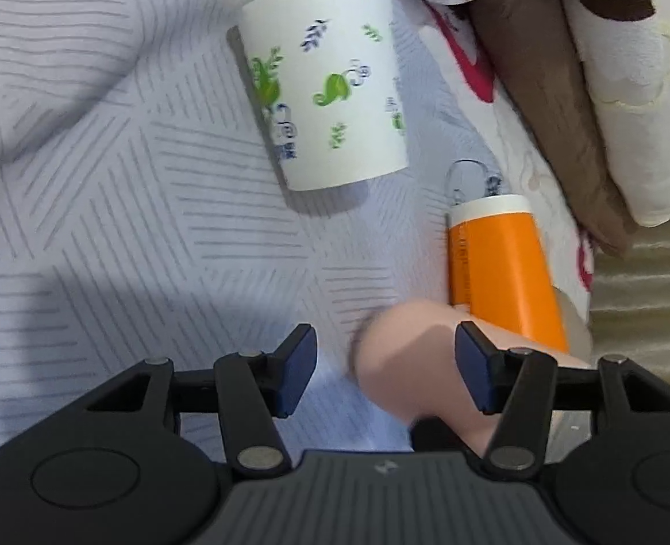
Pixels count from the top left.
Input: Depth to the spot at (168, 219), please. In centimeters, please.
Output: 14.6cm
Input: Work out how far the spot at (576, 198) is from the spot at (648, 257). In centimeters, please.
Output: 67.2cm
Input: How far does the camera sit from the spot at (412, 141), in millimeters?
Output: 270mm
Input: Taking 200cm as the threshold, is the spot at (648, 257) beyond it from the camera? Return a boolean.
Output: false
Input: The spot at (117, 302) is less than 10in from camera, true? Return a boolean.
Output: true
